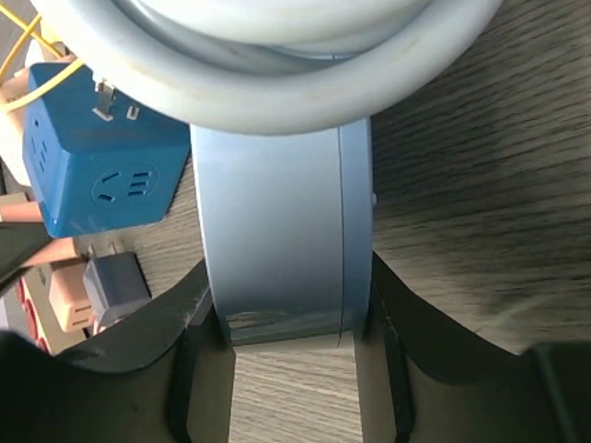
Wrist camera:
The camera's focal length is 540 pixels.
Input: What is the depth value of point (221, 58) (cm)?
Output: 6.1 cm
Input: How far is point (305, 90) from where the picture was taken (cm)?
Output: 6.1 cm
Input: Tell me how far it is between point (91, 351) and point (409, 309). (Unit: cm)
Output: 5.4 cm
Input: what depth is point (409, 309) at
(Unit: cm)
Output: 9.9 cm
Input: Give the depth of point (356, 322) relative to the camera. (Unit: cm)
Output: 10.3 cm
Input: How far away does point (91, 351) sit from the point where this was shot (cm)?
Output: 7.7 cm
Input: How far does point (511, 312) lie from the point of view of this shot (cm)?
Output: 13.4 cm
Input: Distance from point (511, 312) to point (305, 90) (cm)?
Output: 9.8 cm
